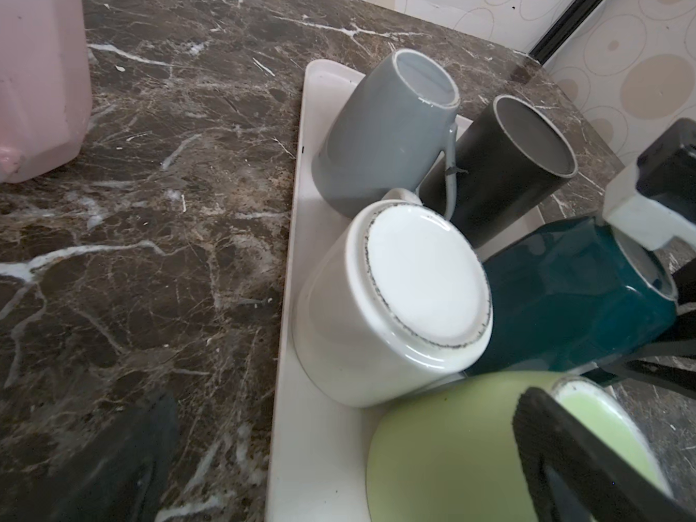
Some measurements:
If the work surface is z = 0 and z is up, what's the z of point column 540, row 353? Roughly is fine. It's 57 mm up.
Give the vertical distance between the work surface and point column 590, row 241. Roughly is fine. It's 112 mm up.
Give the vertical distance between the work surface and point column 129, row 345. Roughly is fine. Its height is 0 mm.
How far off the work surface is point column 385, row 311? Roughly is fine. Its height is 84 mm.
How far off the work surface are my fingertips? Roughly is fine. The tips are 103 mm up.
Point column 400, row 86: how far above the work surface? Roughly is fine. It's 102 mm up.
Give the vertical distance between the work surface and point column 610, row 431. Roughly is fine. It's 105 mm up.
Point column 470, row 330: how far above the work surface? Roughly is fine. It's 83 mm up.
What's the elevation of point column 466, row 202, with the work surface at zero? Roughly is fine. It's 42 mm up.
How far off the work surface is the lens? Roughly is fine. The camera is at 200 mm.
